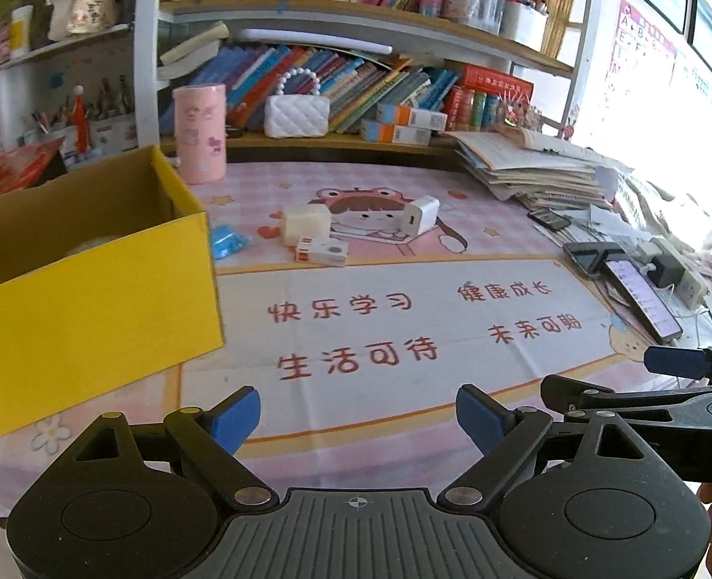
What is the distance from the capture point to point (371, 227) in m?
0.467

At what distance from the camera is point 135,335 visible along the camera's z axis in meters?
0.212

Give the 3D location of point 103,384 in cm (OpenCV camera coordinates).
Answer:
(-18.7, 6.8, 21.1)

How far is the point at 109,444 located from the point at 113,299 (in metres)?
0.146

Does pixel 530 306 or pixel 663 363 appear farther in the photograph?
pixel 530 306

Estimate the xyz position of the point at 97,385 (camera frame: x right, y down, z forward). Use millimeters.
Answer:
(-190, 68, 207)

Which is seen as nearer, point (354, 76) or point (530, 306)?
point (530, 306)

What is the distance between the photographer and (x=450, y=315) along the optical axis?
342 millimetres

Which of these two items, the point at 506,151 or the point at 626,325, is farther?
the point at 506,151

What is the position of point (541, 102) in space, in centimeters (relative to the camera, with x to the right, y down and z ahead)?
(54.8, -56.3, 86.6)

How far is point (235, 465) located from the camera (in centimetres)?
6.8

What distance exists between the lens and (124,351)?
211 millimetres

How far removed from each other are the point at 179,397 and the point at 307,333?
118 mm

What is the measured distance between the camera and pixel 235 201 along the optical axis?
0.492m

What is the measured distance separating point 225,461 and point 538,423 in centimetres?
8.0

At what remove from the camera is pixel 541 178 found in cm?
58.9

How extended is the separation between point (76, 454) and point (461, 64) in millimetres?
944

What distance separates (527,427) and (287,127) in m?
0.672

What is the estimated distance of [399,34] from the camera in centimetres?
69.7

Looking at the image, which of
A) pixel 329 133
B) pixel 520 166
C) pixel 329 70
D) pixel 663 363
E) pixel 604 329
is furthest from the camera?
pixel 329 133

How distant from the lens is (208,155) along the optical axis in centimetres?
51.3

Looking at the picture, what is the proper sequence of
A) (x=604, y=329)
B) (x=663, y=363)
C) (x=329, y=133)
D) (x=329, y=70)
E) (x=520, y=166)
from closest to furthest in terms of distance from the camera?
(x=663, y=363) → (x=604, y=329) → (x=520, y=166) → (x=329, y=70) → (x=329, y=133)

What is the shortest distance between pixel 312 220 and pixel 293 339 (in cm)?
15.7
